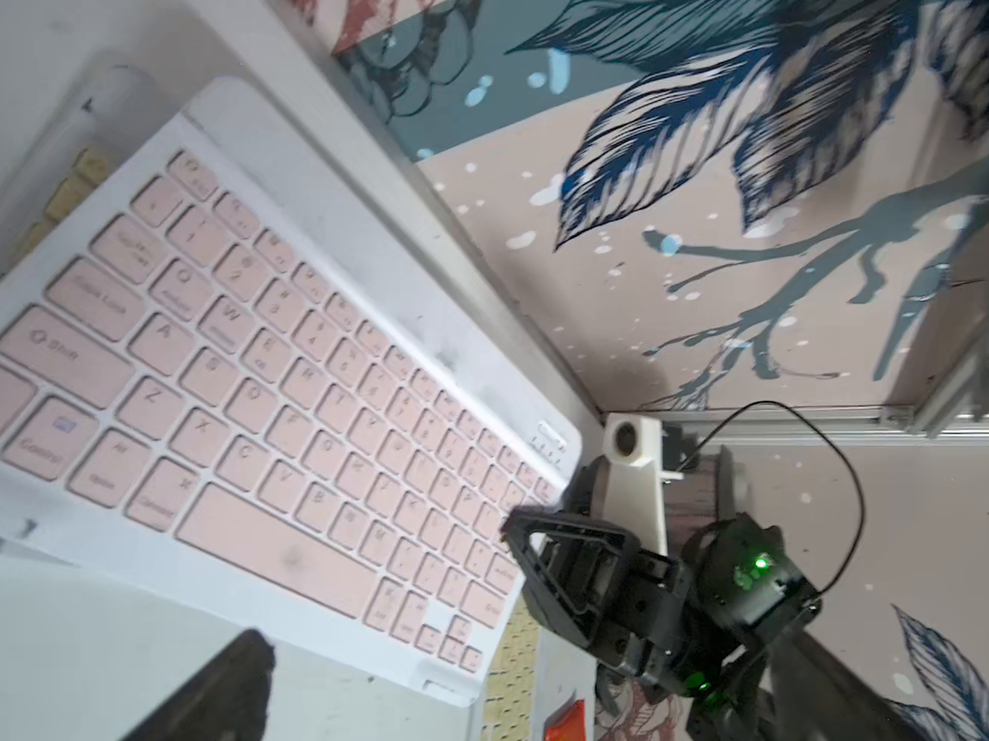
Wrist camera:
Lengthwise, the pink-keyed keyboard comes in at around 23.5 cm.
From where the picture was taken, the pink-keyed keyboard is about 17.5 cm away.
